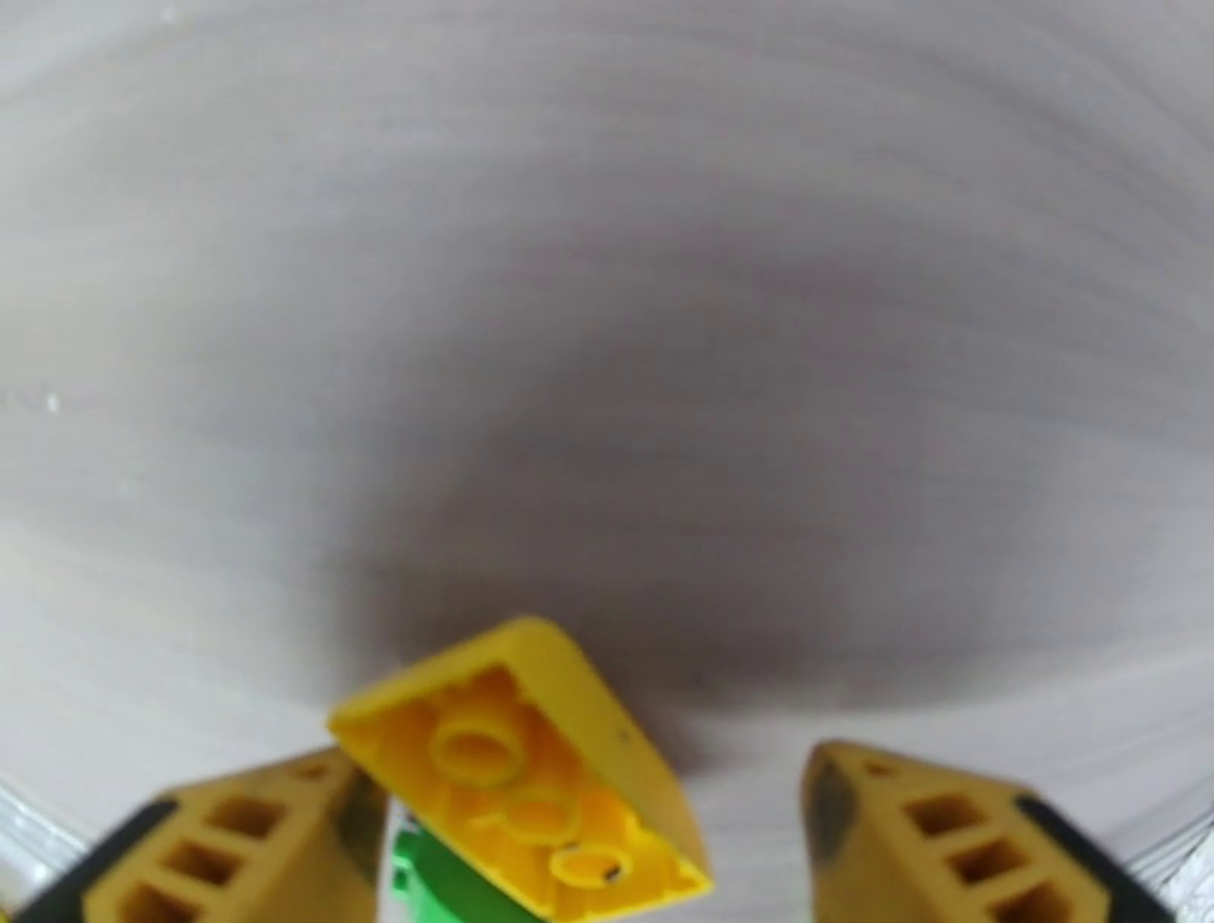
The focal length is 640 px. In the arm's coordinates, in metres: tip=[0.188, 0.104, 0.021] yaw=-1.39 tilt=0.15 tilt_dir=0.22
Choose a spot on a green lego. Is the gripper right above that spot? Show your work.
Green lego: at (440, 884)
Going straight down, the gripper lands at: (617, 780)
Offset right in the picture: about -0.032 m
Offset up in the picture: about -0.027 m
Picture right, in the arm's axes = (cos(yaw), sin(yaw)) = (cos(-1.39), sin(-1.39)) = (0.180, -0.984)
Picture up, in the arm's axes = (-sin(yaw), cos(yaw)) = (0.984, 0.180)
Move = offset right * picture right + offset up * picture up = -0.032 * (0.180, -0.984) + (-0.027) * (0.984, 0.180) = (-0.032, 0.027) m
New position = tip + move = (0.188, 0.104) + (-0.032, 0.027) = (0.156, 0.131) m
Distance to move = sqrt((-0.032)^2 + 0.027^2) = 0.042 m
Lined up (within 0.02 m)? 0.042 >= 0.02, so no
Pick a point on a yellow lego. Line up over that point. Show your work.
Yellow lego: at (516, 759)
Going straight down, the gripper lands at: (617, 780)
Offset right in the picture: about -0.013 m
Offset up in the picture: about 0.016 m
Picture right, in the arm's axes = (cos(yaw), sin(yaw)) = (cos(-1.39), sin(-1.39)) = (0.180, -0.984)
Picture up, in the arm's axes = (-sin(yaw), cos(yaw)) = (0.984, 0.180)
Move = offset right * picture right + offset up * picture up = -0.013 * (0.180, -0.984) + 0.016 * (0.984, 0.180) = (0.013, 0.016) m
New position = tip + move = (0.188, 0.104) + (0.013, 0.016) = (0.201, 0.120) m
Distance to move = sqrt(0.013^2 + 0.016^2) = 0.021 m
Lined up to begin with (within 0.02 m)? 0.021 >= 0.02, so no
